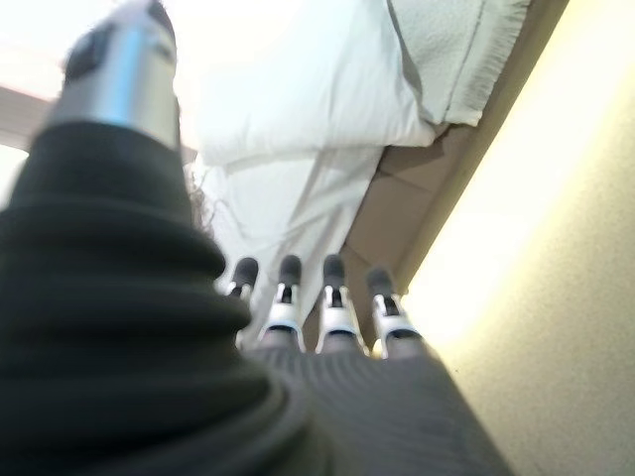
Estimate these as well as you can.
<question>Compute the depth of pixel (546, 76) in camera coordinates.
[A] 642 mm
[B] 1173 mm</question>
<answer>[A] 642 mm</answer>
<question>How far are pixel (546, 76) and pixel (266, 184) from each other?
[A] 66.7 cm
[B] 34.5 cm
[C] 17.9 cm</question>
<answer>[A] 66.7 cm</answer>
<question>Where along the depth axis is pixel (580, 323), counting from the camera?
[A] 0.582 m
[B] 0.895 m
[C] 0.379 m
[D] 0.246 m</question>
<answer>[A] 0.582 m</answer>
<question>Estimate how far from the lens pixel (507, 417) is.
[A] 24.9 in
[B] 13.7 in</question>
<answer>[A] 24.9 in</answer>
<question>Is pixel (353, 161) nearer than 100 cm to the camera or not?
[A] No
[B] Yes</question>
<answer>[B] Yes</answer>
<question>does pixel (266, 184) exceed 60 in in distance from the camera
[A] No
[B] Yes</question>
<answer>[A] No</answer>
